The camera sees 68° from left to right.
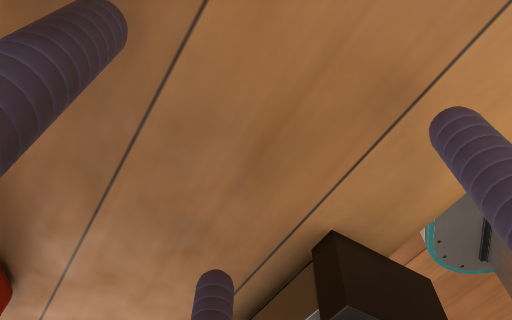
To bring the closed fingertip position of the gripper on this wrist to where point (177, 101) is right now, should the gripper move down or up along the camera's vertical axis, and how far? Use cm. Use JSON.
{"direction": "up", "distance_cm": 2.3}

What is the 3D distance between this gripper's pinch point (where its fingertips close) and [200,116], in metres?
0.036

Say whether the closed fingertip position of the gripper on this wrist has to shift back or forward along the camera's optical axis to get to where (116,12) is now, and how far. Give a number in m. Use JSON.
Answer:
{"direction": "back", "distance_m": 0.037}

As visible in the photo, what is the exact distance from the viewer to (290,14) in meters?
0.137

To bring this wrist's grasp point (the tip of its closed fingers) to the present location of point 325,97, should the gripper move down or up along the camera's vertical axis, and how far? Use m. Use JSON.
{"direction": "up", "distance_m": 0.024}

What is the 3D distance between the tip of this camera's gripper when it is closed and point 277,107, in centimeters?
2.8

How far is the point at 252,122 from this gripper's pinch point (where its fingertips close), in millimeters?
26

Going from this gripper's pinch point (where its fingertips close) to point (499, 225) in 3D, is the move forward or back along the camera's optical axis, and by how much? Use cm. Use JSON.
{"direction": "back", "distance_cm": 5.1}

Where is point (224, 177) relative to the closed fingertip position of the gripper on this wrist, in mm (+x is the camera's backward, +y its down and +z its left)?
(-37, 9, 16)

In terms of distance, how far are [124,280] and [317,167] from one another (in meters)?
0.132

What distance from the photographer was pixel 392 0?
134 millimetres

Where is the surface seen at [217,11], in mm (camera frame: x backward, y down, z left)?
(-137, -53, 14)

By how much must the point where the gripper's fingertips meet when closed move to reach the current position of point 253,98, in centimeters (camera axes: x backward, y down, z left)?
(-1.5, -2.4, 0.2)

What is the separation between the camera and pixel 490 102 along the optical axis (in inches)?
6.08

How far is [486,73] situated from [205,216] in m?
0.137

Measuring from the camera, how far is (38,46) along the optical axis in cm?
7.1

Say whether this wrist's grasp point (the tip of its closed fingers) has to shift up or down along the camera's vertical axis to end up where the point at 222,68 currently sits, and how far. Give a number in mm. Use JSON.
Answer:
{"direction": "up", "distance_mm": 35}

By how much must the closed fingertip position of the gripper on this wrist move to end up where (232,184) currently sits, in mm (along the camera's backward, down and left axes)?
(-40, 13, 12)

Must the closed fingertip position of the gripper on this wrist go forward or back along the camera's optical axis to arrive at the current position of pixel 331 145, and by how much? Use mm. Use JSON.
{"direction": "forward", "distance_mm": 26}

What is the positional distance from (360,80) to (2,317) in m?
0.259
